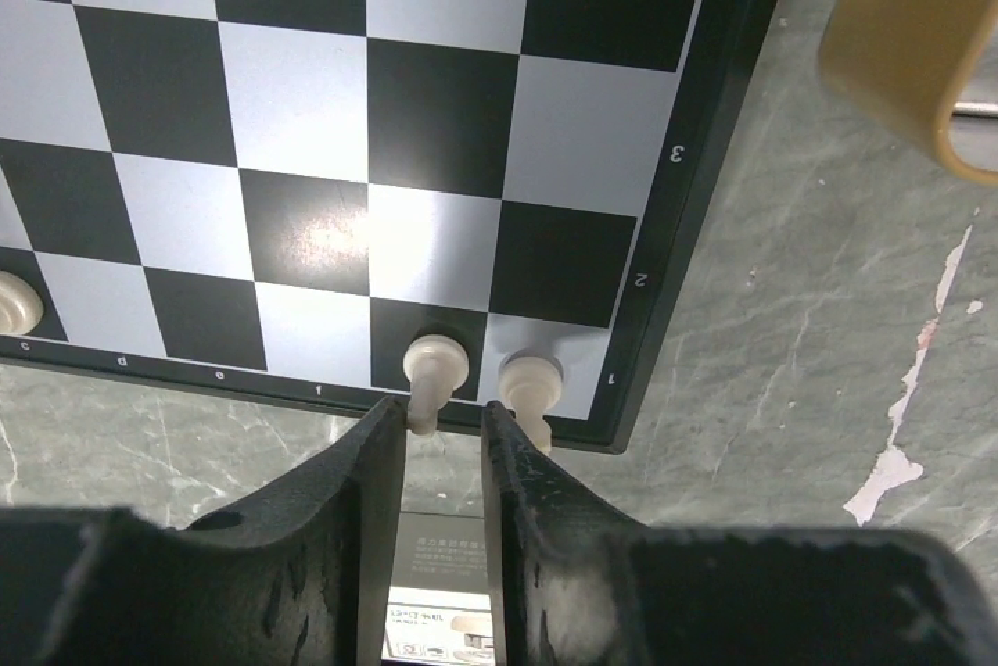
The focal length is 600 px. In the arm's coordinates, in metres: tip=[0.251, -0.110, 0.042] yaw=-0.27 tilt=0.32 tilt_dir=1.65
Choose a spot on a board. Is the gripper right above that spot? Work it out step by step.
Board: at (302, 183)
Spot straight below the gripper: (450, 373)
Error right in the image ≈ -0.036 m
Error up in the image ≈ 0.049 m
Image right, in the arm's axes = (cos(yaw), sin(yaw)) = (cos(-0.27), sin(-0.27)) = (0.964, -0.267)
Image up, in the arm's axes = (-sin(yaw), cos(yaw)) = (0.267, 0.964)
Move = error right · image right + error up · image up = -0.036 · (0.964, -0.267) + 0.049 · (0.267, 0.964) = (-0.022, 0.057) m
Target = tip + move = (0.251, -0.110) + (-0.022, 0.057) = (0.229, -0.053) m
Distance to move = √((-0.022)² + 0.057²) = 0.061 m
Lined up (within 0.02 m)? 0.061 ≥ 0.02, so no
